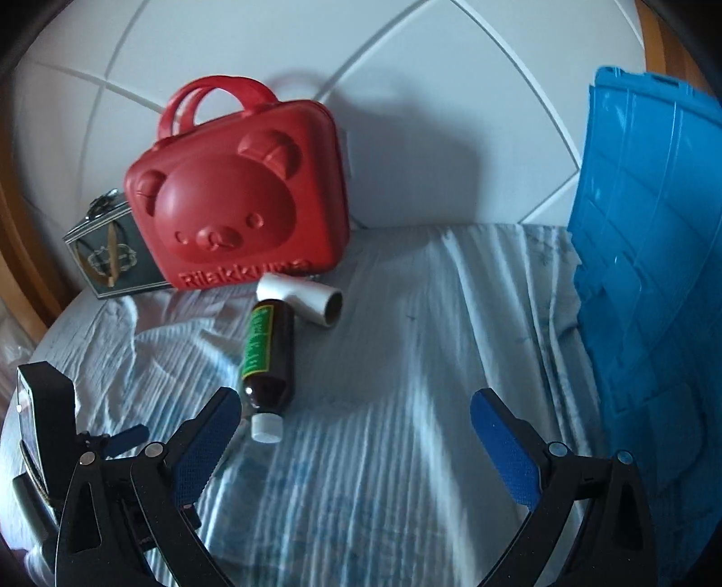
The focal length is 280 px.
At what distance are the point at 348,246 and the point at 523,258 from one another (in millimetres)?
287

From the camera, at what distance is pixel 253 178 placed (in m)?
0.262

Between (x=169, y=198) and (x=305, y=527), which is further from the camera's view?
(x=169, y=198)

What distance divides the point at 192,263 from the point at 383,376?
292 millimetres

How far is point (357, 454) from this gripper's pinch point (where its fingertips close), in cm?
12.6

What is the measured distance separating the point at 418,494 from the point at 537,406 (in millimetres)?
143

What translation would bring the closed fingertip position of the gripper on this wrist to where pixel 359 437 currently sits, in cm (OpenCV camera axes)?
(0.3, 7.8, 10.0)

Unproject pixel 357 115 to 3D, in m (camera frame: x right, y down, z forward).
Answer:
(0.003, -0.293, 0.348)

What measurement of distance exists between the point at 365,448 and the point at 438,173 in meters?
0.421

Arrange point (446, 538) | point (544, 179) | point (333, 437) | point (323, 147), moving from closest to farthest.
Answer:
point (446, 538) → point (333, 437) → point (323, 147) → point (544, 179)

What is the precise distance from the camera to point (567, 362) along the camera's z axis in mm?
242

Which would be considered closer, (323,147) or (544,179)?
(323,147)

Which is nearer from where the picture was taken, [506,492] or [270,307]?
[506,492]

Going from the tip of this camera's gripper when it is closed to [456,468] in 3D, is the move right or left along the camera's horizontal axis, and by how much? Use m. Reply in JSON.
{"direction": "right", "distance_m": 0.085}

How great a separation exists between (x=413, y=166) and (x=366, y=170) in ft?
0.256

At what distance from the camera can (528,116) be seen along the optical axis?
12.68 inches

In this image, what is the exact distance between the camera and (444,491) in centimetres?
18.4

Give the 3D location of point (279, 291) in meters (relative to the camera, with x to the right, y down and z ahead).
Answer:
(-0.089, -0.020, 0.320)

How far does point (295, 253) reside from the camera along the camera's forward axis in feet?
1.118

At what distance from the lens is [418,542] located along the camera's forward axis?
156 millimetres

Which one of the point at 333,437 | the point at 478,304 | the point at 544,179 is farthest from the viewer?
the point at 544,179

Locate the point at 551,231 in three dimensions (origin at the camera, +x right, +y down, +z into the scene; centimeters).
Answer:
(39.5, -15.5, 44.2)

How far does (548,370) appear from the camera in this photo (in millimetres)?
241

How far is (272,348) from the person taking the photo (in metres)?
0.253

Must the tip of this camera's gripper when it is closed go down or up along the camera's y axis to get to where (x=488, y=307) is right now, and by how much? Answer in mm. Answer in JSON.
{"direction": "up", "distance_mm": 38}

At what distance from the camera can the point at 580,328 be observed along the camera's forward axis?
26.4cm

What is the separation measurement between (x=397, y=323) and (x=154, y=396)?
1.038 ft
